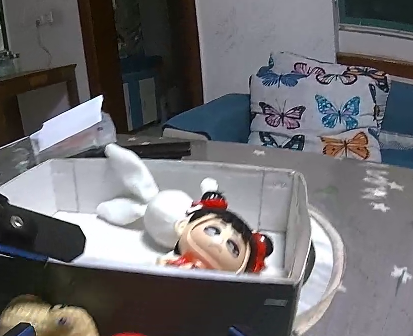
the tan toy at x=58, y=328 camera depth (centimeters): 19.6
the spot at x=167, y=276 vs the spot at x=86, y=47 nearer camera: spot at x=167, y=276
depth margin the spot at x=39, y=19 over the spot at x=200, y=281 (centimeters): 235.3
